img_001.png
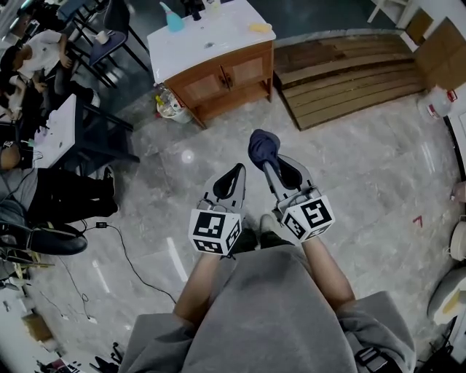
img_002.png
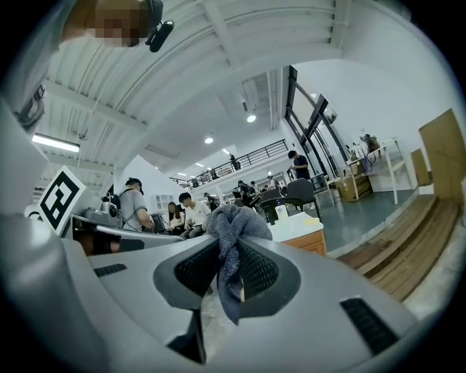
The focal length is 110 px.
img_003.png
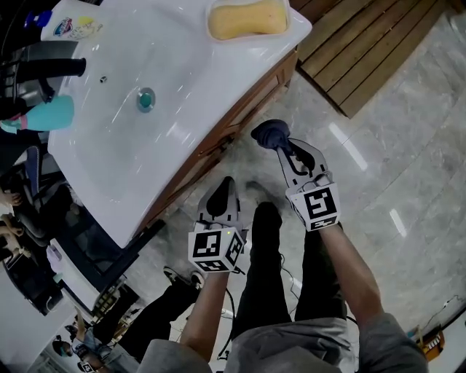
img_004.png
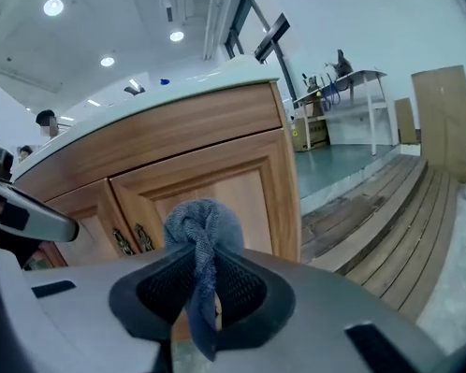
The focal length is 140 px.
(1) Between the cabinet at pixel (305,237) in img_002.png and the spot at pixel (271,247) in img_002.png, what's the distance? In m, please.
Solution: 0.69 metres
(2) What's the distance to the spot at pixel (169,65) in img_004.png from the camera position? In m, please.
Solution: Depth: 4.53 metres.
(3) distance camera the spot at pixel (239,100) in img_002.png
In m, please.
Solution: The depth is 4.51 metres.
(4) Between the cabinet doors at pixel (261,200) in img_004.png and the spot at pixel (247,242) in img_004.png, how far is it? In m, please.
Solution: ~0.08 metres
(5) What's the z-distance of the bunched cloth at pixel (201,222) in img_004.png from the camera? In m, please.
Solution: Close to 0.11 metres.
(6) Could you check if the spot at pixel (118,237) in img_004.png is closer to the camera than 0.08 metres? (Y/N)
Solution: N
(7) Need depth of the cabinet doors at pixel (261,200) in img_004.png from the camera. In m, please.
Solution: The camera is 0.23 metres from the cabinet doors at pixel (261,200) in img_004.png.
